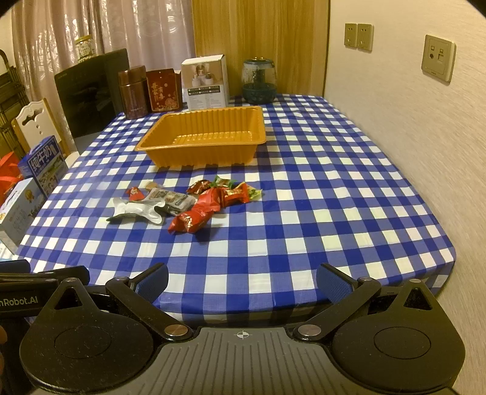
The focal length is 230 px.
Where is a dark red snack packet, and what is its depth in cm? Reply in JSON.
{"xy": [193, 220], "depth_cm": 31.7}
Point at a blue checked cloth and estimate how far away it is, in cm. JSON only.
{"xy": [336, 203], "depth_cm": 37.4}
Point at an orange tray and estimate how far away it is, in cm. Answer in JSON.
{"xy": [216, 144], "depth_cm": 41.6}
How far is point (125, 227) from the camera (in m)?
0.353
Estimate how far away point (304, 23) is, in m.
0.618
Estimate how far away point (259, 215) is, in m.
0.363
